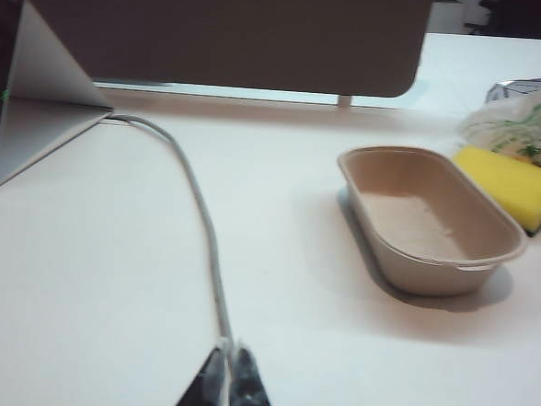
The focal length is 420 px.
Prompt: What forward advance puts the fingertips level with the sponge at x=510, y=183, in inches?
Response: 12.2 inches

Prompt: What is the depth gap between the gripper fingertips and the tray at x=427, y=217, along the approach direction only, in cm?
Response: 28.7 centimetres

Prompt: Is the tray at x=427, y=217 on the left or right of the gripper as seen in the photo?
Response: right

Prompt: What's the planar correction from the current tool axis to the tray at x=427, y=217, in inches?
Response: right: 6.7 inches, then down: 4.3 inches

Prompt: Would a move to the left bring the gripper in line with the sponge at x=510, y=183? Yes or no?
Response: no

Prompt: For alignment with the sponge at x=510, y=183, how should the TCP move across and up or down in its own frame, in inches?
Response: right: 10.2 inches, then down: 3.2 inches

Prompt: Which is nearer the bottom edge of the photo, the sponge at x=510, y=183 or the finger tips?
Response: the finger tips

